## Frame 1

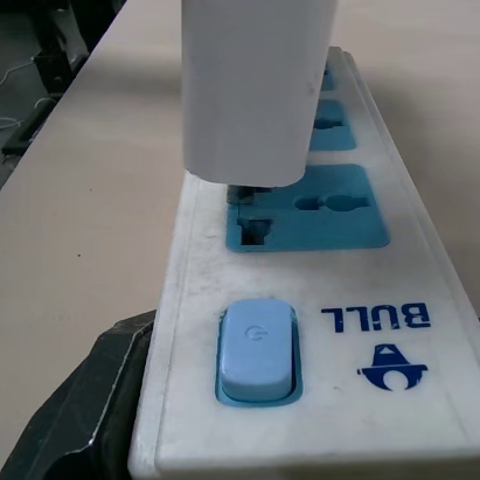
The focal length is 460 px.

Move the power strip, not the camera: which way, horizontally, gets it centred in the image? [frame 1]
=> left
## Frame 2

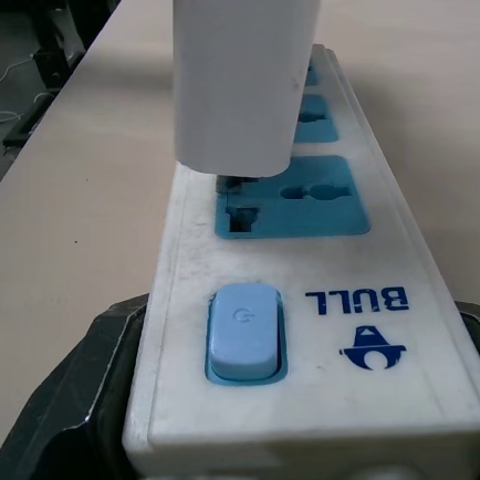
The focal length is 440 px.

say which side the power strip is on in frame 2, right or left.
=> right
